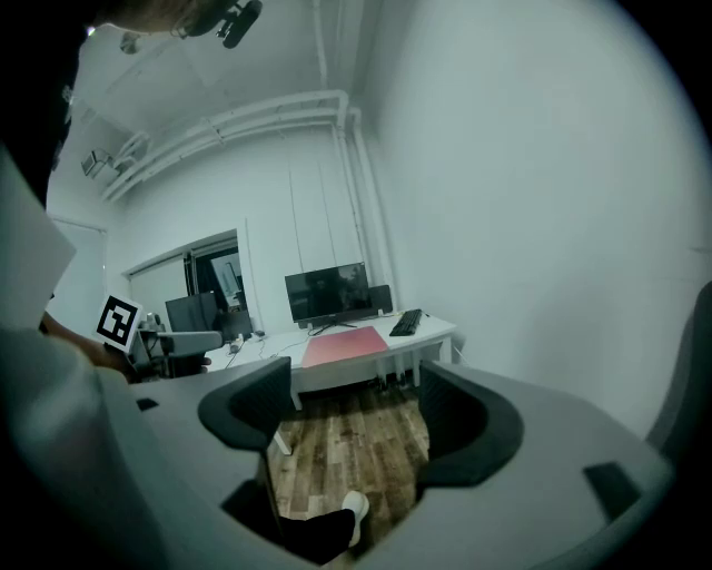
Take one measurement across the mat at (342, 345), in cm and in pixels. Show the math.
Actual span: about 45.4 cm
Edge pixels: (305, 353), (381, 338)
Span in pixels = sqrt((381 - 305)^2 + (353 - 338)^2) = 77 px
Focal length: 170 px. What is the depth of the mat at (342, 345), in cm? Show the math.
Depth = focal length * actual span / span in pixels = 170 * 45.4 / 77 = 100.2 cm
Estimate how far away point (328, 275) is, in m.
1.283
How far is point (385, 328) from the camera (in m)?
1.099
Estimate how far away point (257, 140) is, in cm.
144.9
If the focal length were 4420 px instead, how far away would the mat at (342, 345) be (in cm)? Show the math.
Depth = focal length * actual span / span in pixels = 4420 * 45.4 / 77 = 2606.1 cm
